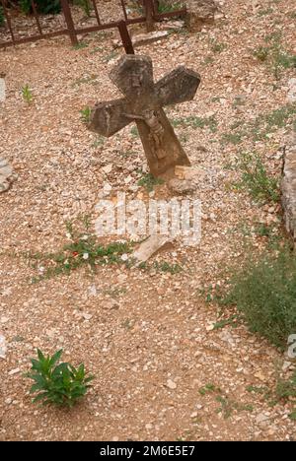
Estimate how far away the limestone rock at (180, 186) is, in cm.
519.1
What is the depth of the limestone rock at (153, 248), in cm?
475.0
